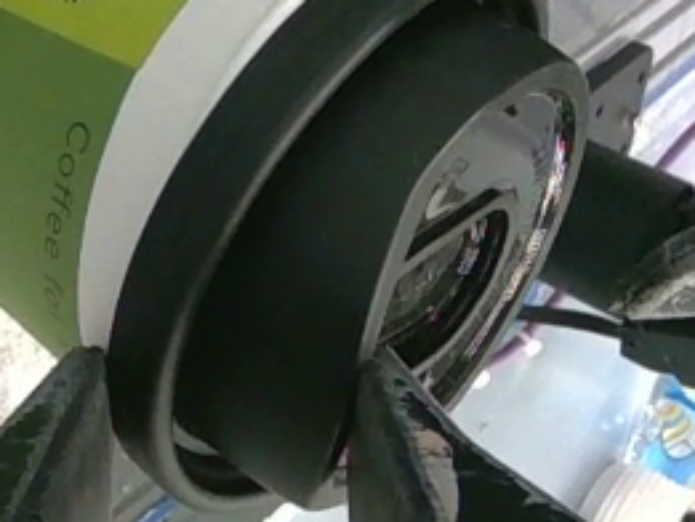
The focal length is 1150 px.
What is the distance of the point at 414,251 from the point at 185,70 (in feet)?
0.118

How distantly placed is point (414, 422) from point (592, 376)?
25.89 inches

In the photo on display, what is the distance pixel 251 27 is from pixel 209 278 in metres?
0.029

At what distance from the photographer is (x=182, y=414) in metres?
0.141

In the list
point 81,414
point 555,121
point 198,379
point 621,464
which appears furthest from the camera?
point 621,464

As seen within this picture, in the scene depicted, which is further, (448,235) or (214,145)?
(448,235)

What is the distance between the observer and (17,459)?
0.100 m

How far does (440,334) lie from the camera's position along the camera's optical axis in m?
0.165

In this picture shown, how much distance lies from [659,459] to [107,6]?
0.855m

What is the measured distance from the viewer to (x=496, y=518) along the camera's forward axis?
0.091 meters

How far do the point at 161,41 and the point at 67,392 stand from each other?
0.142ft

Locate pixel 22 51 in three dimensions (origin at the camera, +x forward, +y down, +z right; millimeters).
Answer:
(146, -27, -42)

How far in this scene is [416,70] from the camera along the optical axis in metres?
0.135

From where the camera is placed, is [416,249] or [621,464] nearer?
[416,249]

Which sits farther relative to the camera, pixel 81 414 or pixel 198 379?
pixel 198 379

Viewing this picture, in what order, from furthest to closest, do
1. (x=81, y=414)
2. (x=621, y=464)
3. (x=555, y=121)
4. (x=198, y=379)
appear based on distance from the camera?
(x=621, y=464) > (x=555, y=121) > (x=198, y=379) > (x=81, y=414)

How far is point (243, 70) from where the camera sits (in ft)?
0.418

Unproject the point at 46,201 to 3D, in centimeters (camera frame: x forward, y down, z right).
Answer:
(13.9, -0.7, -3.7)

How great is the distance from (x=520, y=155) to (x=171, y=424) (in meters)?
0.059

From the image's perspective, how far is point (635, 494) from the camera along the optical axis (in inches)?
35.16

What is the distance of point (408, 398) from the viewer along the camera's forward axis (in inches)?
4.73

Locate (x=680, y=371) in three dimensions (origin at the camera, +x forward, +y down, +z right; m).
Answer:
(0.443, 0.041, 0.122)

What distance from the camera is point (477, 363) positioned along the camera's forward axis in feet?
0.588
